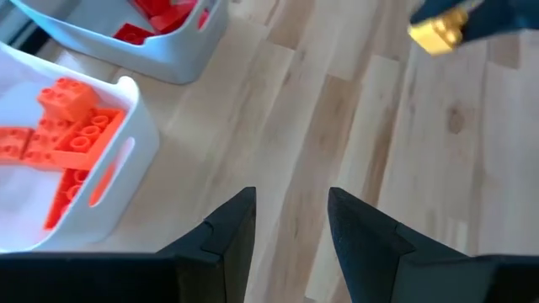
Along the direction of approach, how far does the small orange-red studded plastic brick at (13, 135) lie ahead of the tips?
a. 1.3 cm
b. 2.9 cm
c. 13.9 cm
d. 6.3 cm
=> c
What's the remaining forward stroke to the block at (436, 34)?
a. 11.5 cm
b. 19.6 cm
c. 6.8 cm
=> a
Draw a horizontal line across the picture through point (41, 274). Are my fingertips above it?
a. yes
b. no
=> a
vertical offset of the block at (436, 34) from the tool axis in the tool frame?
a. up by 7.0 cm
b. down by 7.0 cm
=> a
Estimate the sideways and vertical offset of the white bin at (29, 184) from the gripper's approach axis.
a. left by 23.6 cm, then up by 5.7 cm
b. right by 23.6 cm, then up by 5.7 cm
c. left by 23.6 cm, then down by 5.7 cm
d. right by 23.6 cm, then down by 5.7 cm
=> c
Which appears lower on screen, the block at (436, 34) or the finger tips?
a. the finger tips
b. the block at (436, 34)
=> a
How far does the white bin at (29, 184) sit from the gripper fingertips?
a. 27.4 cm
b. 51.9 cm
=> a
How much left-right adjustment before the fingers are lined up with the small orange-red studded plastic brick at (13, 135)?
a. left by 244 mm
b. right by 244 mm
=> a
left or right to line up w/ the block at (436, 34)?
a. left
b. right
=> b
